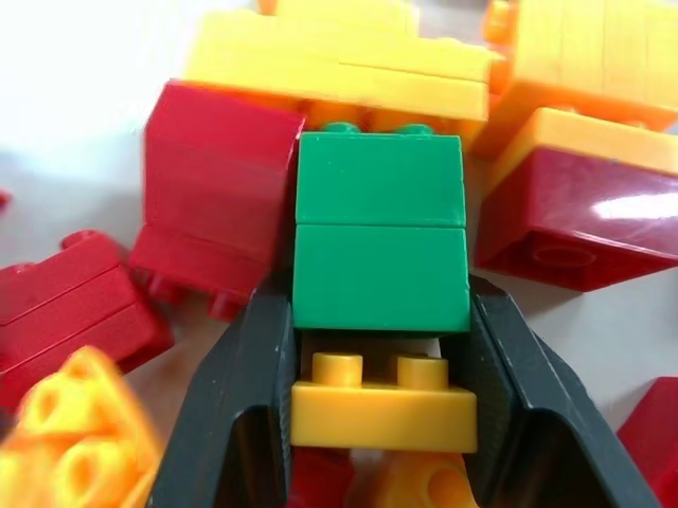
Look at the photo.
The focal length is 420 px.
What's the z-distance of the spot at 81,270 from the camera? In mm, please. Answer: It's about 93 millimeters away.
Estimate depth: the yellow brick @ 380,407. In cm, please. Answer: Its depth is about 6.8 centimeters.
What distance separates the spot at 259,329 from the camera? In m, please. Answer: Roughly 0.068 meters.
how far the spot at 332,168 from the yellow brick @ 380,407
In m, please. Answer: About 0.045 meters, straight-line.
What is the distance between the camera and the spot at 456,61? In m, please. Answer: Approximately 0.093 meters.
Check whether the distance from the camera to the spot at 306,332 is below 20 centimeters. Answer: Yes.
